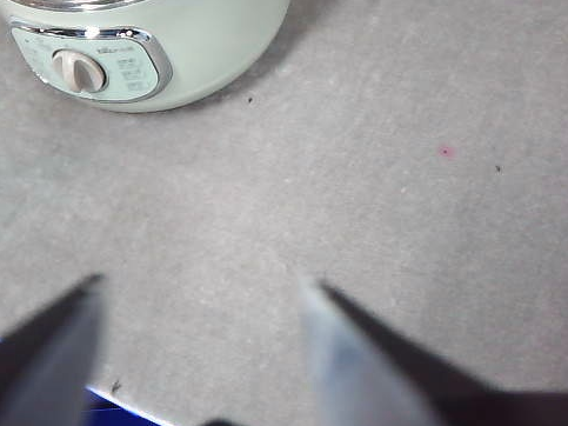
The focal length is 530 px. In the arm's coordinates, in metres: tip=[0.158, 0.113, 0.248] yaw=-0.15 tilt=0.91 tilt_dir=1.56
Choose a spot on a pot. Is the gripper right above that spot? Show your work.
Pot: at (126, 42)
Spot straight below the gripper: (272, 410)
Gap right in the image ≈ -0.080 m
Gap up in the image ≈ 0.215 m
Image right, in the arm's axes = (cos(yaw), sin(yaw)) = (cos(-0.15), sin(-0.15)) = (0.989, -0.149)
Image up, in the arm's axes = (-sin(yaw), cos(yaw)) = (0.149, 0.989)
Move = gap right × image right + gap up × image up = -0.080 × (0.989, -0.149) + 0.215 × (0.149, 0.989) = (-0.047, 0.225) m
Target = tip + move = (0.158, 0.113) + (-0.047, 0.225) = (0.111, 0.338) m
Length of the move = √((-0.047)² + 0.225²) = 0.230 m
Lined up (within 0.02 m)? 0.230 ≥ 0.02, so no
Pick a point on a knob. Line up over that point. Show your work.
Knob: at (81, 73)
Spot straight below the gripper: (272, 410)
Gap right in the image ≈ -0.120 m
Gap up in the image ≈ 0.213 m
Image right, in the arm's axes = (cos(yaw), sin(yaw)) = (cos(-0.15), sin(-0.15)) = (0.989, -0.149)
Image up, in the arm's axes = (-sin(yaw), cos(yaw)) = (0.149, 0.989)
Move = gap right × image right + gap up × image up = -0.120 × (0.989, -0.149) + 0.213 × (0.149, 0.989) = (-0.087, 0.229) m
Target = tip + move = (0.158, 0.113) + (-0.087, 0.229) = (0.071, 0.342) m
Length of the move = √((-0.087)² + 0.229²) = 0.245 m
Already lined up (within 0.02 m)? 0.245 ≥ 0.02, so no
